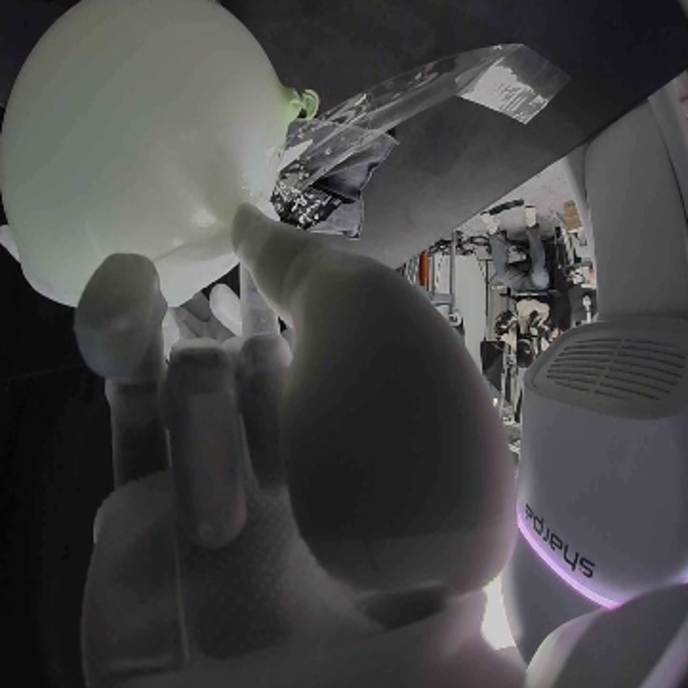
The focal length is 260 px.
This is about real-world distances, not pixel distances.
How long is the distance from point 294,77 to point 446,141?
16.2 centimetres

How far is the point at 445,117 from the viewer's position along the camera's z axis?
0.192 m

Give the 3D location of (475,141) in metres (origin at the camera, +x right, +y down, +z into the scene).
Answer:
(0.143, -0.162, 0.217)

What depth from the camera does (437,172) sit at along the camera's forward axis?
278 millimetres

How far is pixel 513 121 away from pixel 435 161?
0.098 metres

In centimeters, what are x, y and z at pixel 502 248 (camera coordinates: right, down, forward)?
(149.9, -66.9, 211.2)

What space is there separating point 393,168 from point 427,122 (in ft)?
0.266

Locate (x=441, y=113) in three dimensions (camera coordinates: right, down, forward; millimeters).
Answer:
(95, -164, 189)

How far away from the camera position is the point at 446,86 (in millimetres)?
158

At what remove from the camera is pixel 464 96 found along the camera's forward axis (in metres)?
0.165

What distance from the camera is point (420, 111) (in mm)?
188

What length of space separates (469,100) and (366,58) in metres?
0.096

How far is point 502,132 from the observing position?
0.195 meters

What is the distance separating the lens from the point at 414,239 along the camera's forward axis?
19.50 inches

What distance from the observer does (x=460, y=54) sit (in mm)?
130

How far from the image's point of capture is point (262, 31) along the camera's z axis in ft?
0.372
